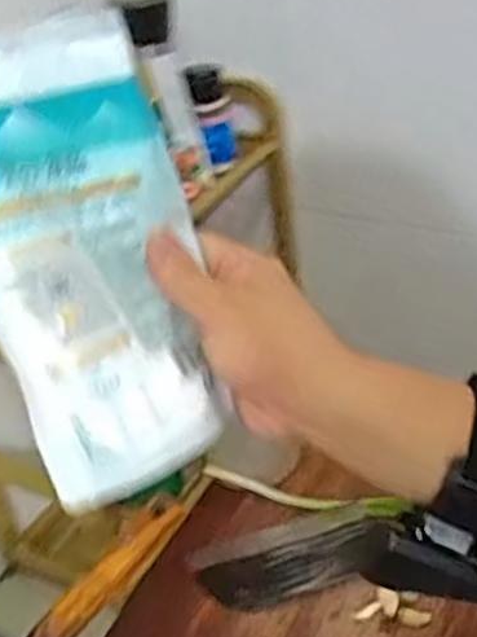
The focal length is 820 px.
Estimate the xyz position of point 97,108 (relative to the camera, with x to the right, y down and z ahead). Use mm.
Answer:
(-61, -92, 374)

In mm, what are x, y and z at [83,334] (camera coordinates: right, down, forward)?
(-64, 7, 352)

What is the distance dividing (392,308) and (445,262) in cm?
9.4

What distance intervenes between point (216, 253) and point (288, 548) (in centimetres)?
47.8

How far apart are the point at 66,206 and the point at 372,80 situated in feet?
1.603

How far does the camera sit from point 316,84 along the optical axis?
0.824 m

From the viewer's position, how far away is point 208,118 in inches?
33.63

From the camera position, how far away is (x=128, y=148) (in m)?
0.385

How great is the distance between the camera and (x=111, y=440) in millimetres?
354

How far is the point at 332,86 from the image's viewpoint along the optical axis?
0.811 m

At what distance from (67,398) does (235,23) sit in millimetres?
581

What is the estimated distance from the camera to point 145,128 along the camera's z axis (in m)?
0.387

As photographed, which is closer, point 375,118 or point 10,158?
point 10,158

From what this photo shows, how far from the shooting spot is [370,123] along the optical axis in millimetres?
821

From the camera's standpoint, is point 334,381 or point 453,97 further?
point 453,97

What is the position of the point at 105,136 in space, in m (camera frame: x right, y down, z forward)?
(-0.059, -0.081, 0.380)

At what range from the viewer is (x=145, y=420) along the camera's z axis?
1.176ft

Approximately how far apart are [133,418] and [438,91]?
0.519 metres

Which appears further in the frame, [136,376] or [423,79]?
[423,79]

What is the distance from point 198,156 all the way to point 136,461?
0.551 meters

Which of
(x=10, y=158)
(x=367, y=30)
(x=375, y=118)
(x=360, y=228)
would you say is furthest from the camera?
(x=360, y=228)

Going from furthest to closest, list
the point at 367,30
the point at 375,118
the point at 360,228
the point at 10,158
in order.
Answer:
the point at 360,228 → the point at 375,118 → the point at 367,30 → the point at 10,158

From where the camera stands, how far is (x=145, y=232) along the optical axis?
398 mm
